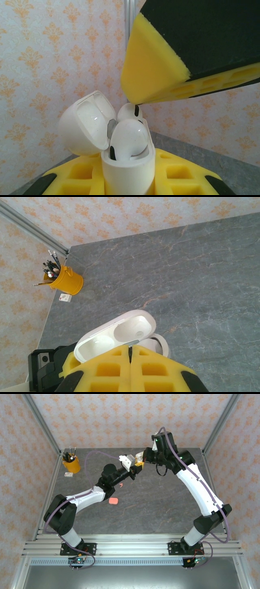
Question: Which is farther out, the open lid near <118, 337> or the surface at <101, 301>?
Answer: The surface at <101, 301>

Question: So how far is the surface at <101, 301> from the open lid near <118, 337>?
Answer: 19.0 in

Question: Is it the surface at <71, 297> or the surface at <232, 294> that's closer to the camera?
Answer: The surface at <232, 294>

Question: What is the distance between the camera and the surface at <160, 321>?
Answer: 17.8 in

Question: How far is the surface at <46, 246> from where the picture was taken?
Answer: 29.8 in

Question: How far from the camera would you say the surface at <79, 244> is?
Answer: 29.9 in

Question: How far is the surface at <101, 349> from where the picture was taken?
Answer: 4.3 in

